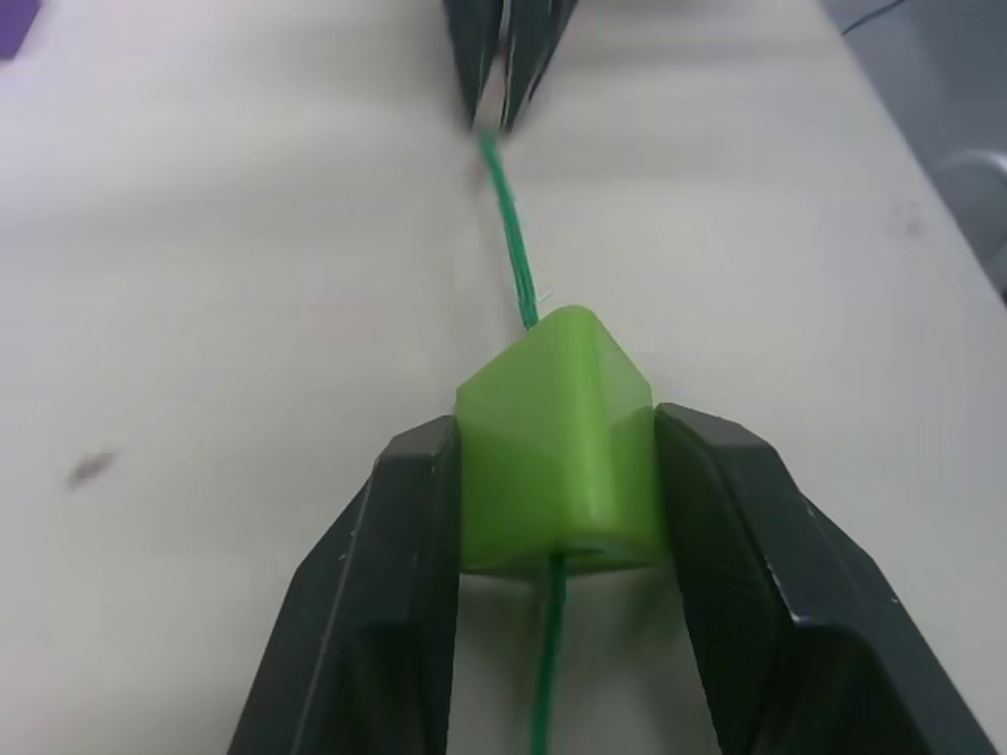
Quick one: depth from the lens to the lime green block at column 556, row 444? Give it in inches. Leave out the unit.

3.1

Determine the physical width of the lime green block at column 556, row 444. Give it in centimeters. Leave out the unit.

2.8

